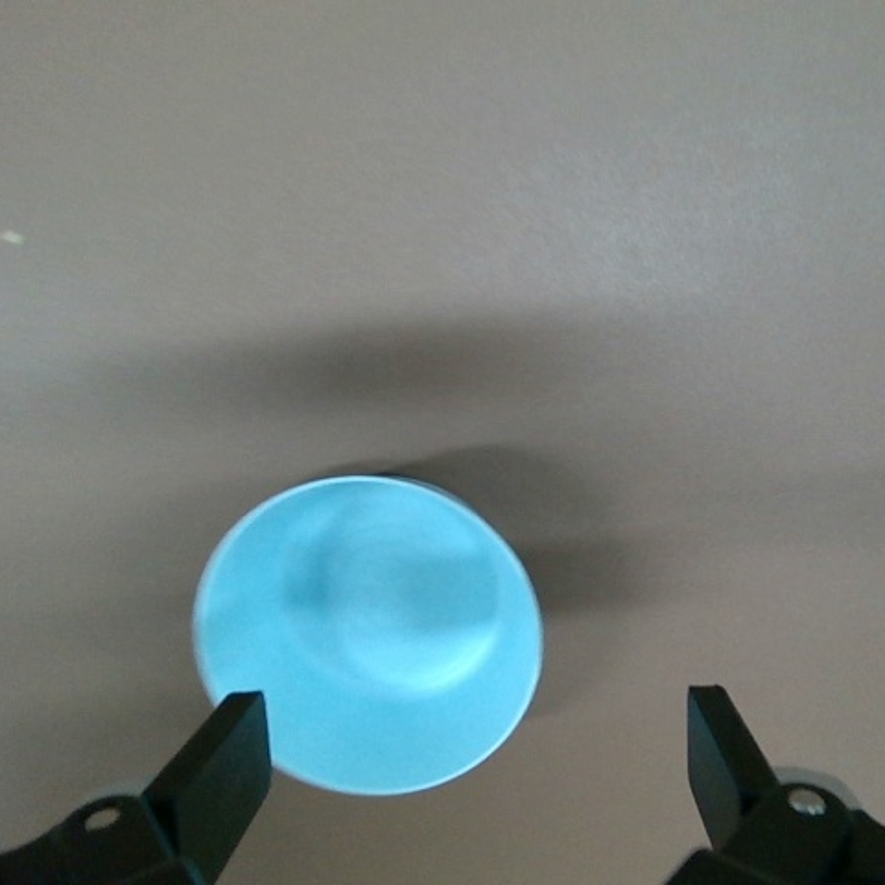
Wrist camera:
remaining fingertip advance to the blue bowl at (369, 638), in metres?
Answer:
0.135
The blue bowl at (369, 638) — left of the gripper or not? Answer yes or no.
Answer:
yes
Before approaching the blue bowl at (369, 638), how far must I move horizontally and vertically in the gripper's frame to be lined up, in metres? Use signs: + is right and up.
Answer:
(-0.054, -0.038)
